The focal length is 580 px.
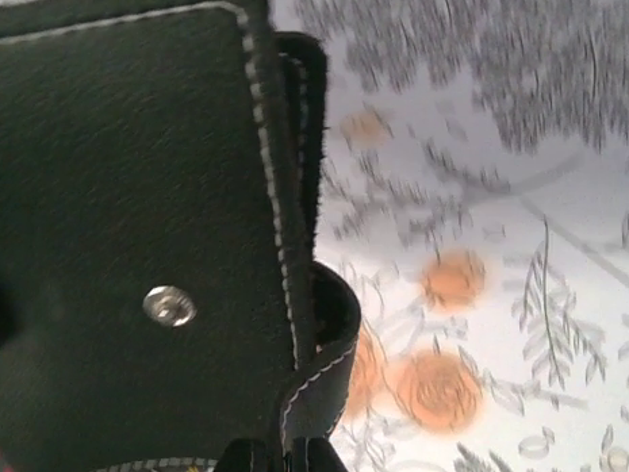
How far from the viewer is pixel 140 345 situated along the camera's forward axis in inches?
4.19

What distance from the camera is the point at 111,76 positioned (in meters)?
0.075

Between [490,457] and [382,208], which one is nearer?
[490,457]

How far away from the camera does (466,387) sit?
199mm

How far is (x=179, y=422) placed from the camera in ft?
0.390

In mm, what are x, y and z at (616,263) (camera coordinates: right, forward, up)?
(92, 184, -8)

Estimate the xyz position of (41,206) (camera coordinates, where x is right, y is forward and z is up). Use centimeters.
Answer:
(-4.2, 8.6, 0.5)

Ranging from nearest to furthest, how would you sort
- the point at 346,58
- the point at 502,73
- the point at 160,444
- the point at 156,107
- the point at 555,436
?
the point at 156,107, the point at 160,444, the point at 555,436, the point at 502,73, the point at 346,58

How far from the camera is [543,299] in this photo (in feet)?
0.628

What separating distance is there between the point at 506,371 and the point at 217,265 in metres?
0.131

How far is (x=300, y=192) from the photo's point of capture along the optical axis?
102 mm

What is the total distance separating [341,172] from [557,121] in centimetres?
7.7

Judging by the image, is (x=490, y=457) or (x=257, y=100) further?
(x=490, y=457)

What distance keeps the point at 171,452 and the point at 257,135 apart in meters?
0.078

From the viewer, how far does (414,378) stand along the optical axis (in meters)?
0.207

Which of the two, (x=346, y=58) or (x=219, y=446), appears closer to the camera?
(x=219, y=446)

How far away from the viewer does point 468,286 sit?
0.202 meters

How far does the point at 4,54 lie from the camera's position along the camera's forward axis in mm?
70

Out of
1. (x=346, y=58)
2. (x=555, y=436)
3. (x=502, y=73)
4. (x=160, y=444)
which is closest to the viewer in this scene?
(x=160, y=444)

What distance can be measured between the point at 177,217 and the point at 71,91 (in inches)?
0.98

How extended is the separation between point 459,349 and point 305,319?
0.112 meters

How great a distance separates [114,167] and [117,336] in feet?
0.119

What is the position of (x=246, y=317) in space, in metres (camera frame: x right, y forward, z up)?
(-0.012, 0.103, -0.015)
